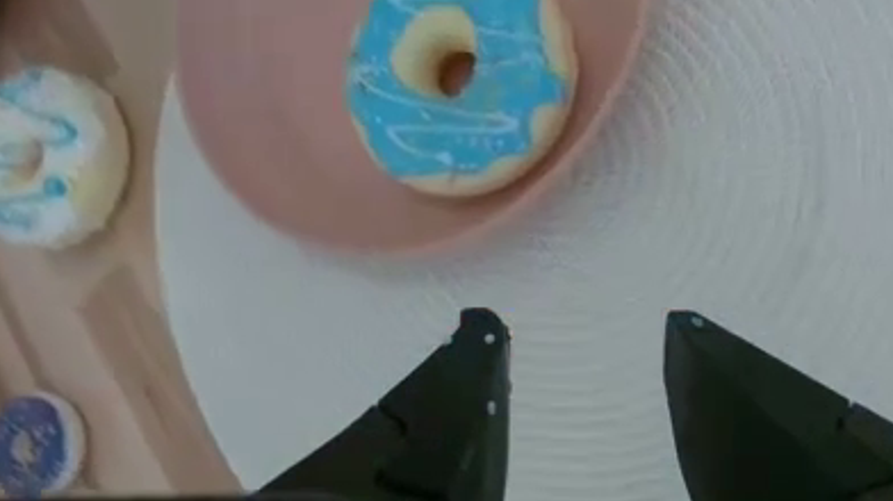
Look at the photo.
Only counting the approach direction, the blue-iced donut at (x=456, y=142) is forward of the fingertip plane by 136 millimetres.
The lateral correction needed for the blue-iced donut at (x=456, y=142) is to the left.
